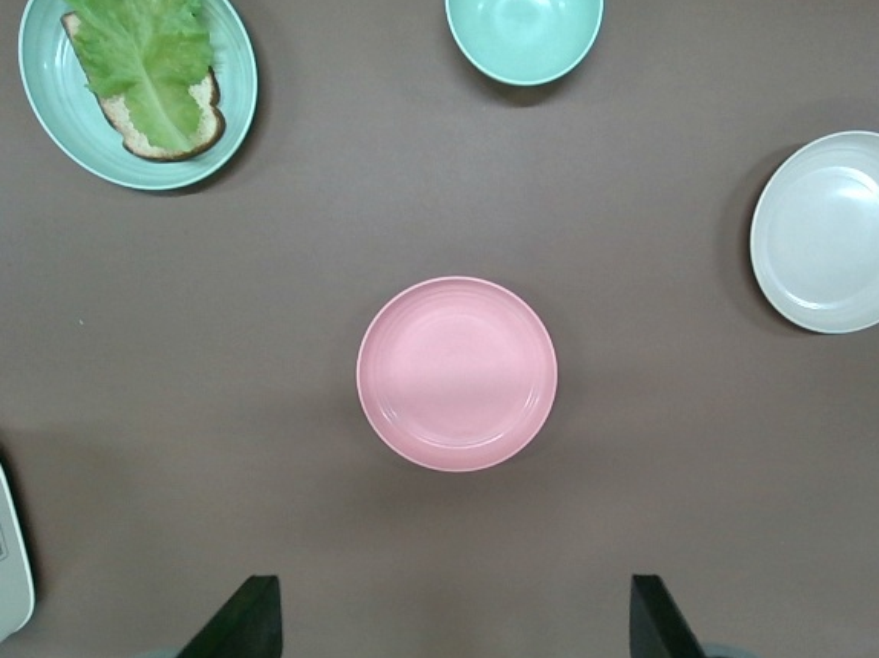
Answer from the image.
estimated width of the pink plate at (457, 375):
20.0 centimetres
the beige plate at (846, 230) distance from lens:
60.0 centimetres
the pink plate at (457, 375) range from camera:
60.8 centimetres
